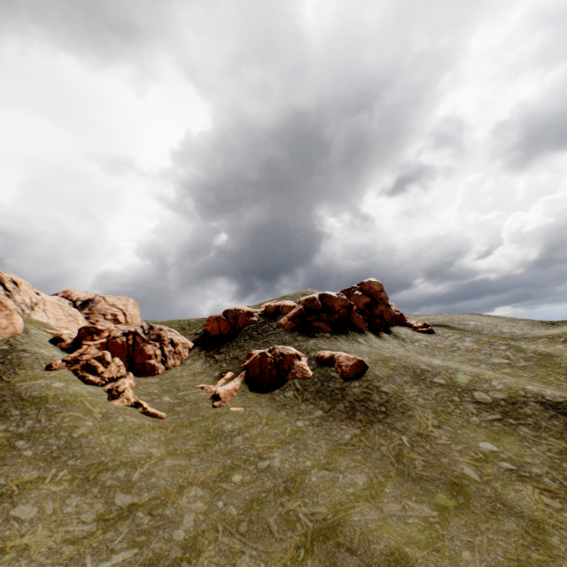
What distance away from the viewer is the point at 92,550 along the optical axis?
11.9 meters

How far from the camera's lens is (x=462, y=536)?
1281 centimetres

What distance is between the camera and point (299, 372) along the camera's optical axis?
27625 millimetres

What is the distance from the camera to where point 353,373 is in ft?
84.8

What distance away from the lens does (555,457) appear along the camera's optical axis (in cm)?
1781

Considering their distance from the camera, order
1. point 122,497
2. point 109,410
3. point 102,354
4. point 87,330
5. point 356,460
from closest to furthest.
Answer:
point 122,497
point 356,460
point 109,410
point 102,354
point 87,330

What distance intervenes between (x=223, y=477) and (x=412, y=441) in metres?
12.4

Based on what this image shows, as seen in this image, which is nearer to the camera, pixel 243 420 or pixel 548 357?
pixel 243 420

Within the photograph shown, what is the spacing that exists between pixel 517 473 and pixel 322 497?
11822mm

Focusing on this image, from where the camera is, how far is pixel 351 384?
24766mm

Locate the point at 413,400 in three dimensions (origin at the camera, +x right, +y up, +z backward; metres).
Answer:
(10.45, -9.45, -22.83)

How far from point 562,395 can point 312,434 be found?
20780mm

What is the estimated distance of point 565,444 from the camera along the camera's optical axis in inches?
743

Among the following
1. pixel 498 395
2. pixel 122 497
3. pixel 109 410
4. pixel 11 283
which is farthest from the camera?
pixel 11 283

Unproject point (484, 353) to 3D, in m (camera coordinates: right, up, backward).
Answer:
(24.73, -8.68, -34.94)

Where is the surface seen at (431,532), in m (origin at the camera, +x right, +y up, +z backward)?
(6.76, -11.40, -13.00)

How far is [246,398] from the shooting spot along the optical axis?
2577 cm

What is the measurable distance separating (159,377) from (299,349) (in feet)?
50.3

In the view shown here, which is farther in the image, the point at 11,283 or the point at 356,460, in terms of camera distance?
the point at 11,283

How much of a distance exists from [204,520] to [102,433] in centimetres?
934

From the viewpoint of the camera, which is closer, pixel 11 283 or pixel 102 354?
pixel 102 354

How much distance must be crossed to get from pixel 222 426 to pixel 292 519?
9351 mm

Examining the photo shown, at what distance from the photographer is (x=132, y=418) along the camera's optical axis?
2069cm
